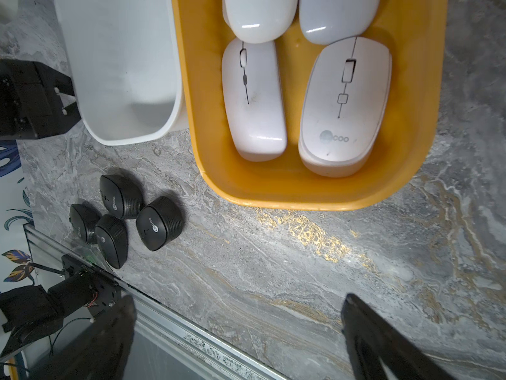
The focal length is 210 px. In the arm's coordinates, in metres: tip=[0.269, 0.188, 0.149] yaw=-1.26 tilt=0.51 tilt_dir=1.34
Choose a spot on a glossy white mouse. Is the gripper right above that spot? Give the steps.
Glossy white mouse: pixel (251, 74)
Going straight down, the gripper lands at: (302, 212)
Gap right in the picture ≈ -0.045 m
Gap up in the picture ≈ 0.119 m
Picture right, in the arm's axes = (cos(yaw), sin(yaw)) = (cos(-1.26), sin(-1.26)) = (0.306, -0.952)
Picture up, in the arm's axes = (-sin(yaw), cos(yaw)) = (0.952, 0.306)
Move = gap right × picture right + gap up × picture up = -0.045 × (0.306, -0.952) + 0.119 × (0.952, 0.306) = (0.100, 0.079) m
New position = tip + move = (0.269, 0.188) + (0.100, 0.079) = (0.369, 0.267) m
Distance to move = √(0.100² + 0.079²) = 0.127 m
Lined up (within 0.02 m)? 0.127 ≥ 0.02, so no
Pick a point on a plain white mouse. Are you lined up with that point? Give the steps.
Plain white mouse: pixel (331, 20)
Going straight down, the gripper lands at: (302, 212)
Gap right in the picture ≈ 0.017 m
Gap up in the picture ≈ 0.149 m
Picture right, in the arm's axes = (cos(yaw), sin(yaw)) = (cos(-1.26), sin(-1.26)) = (0.306, -0.952)
Picture up, in the arm's axes = (-sin(yaw), cos(yaw)) = (0.952, 0.306)
Move = gap right × picture right + gap up × picture up = 0.017 × (0.306, -0.952) + 0.149 × (0.952, 0.306) = (0.147, 0.029) m
New position = tip + move = (0.269, 0.188) + (0.147, 0.029) = (0.416, 0.217) m
Distance to move = √(0.147² + 0.029²) = 0.150 m
Lined up (within 0.02 m)? 0.150 ≥ 0.02, so no
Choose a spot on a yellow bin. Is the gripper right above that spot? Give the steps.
Yellow bin: pixel (276, 184)
Going straight down, the gripper lands at: (302, 212)
Gap right in the picture ≈ -0.021 m
Gap up in the picture ≈ 0.030 m
Picture right, in the arm's axes = (cos(yaw), sin(yaw)) = (cos(-1.26), sin(-1.26)) = (0.306, -0.952)
Picture up, in the arm's axes = (-sin(yaw), cos(yaw)) = (0.952, 0.306)
Move = gap right × picture right + gap up × picture up = -0.021 × (0.306, -0.952) + 0.030 × (0.952, 0.306) = (0.022, 0.029) m
New position = tip + move = (0.269, 0.188) + (0.022, 0.029) = (0.291, 0.217) m
Distance to move = √(0.022² + 0.029²) = 0.036 m
Lined up (within 0.02 m)? 0.036 ≥ 0.02, so no
